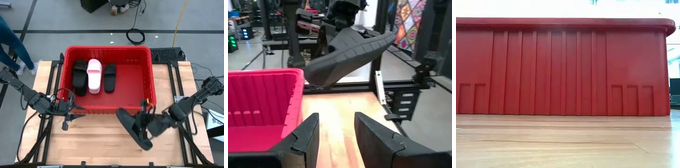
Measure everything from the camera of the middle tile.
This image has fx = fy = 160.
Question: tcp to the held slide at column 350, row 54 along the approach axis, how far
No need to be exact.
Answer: The held slide at column 350, row 54: 0.18 metres.

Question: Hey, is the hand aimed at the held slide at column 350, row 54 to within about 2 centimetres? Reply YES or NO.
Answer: NO

